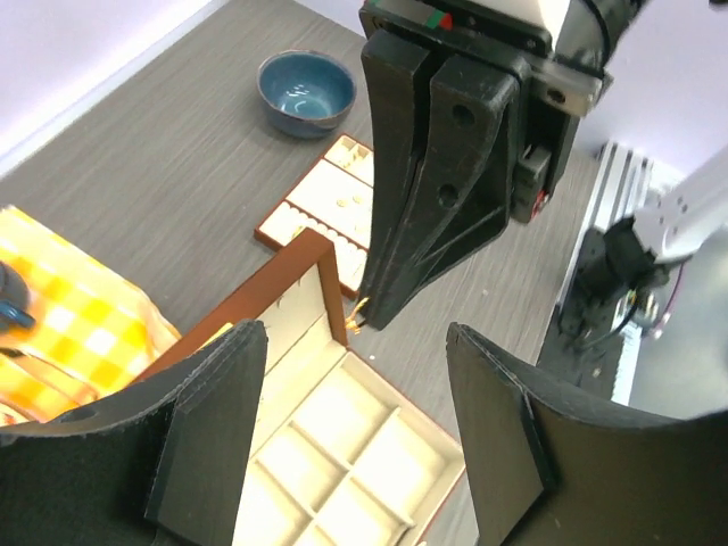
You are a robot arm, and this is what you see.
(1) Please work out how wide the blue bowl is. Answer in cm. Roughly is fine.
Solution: 13
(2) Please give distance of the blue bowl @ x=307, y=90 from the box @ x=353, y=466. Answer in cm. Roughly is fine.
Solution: 54
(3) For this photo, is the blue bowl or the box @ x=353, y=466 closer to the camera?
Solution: box
